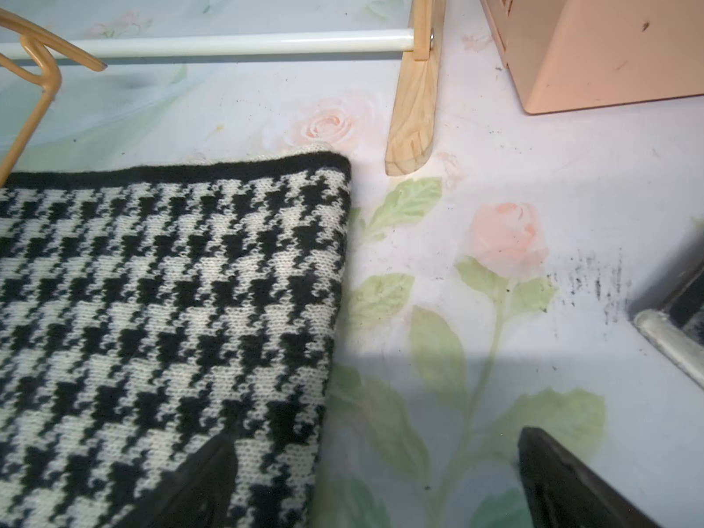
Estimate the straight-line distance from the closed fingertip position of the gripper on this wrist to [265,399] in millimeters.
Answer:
58

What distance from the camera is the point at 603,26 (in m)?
0.16

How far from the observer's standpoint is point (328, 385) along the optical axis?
15.4 cm

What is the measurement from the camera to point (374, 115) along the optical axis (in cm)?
23.9

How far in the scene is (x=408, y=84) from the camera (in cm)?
23.2

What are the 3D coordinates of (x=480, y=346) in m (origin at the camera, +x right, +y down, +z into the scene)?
(0.067, 0.040, 0.149)

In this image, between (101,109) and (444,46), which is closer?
(444,46)

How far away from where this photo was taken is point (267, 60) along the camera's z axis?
29.4cm

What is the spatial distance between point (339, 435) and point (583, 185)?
20.0 cm

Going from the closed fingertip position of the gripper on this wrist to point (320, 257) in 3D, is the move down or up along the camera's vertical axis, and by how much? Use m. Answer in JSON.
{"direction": "up", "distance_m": 0.057}

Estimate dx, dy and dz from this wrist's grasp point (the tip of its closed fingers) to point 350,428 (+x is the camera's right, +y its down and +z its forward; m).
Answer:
(-0.007, 0.022, 0.050)

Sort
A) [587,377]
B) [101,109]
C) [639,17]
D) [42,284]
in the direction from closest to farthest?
[587,377]
[639,17]
[42,284]
[101,109]

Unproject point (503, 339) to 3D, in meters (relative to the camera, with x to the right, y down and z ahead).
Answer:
(0.079, 0.037, 0.149)

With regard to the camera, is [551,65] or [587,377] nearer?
[587,377]

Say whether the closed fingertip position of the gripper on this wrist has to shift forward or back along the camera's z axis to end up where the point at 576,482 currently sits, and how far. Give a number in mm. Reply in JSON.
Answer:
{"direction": "back", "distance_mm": 27}

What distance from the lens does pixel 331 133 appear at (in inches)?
9.31

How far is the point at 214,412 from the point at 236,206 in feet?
0.35

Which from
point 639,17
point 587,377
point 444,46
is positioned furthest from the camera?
point 444,46

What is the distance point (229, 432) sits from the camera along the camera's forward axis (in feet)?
0.42

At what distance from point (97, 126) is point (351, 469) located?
1.110 feet

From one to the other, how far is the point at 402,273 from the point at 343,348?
53 mm

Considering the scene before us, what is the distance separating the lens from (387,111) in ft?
0.78

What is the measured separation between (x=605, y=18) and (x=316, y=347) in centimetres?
22.7

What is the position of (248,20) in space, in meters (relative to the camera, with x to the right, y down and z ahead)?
(-0.110, -0.244, 0.336)

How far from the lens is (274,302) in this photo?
0.499 ft

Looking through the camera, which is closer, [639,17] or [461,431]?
[461,431]

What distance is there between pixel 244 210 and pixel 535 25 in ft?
0.71
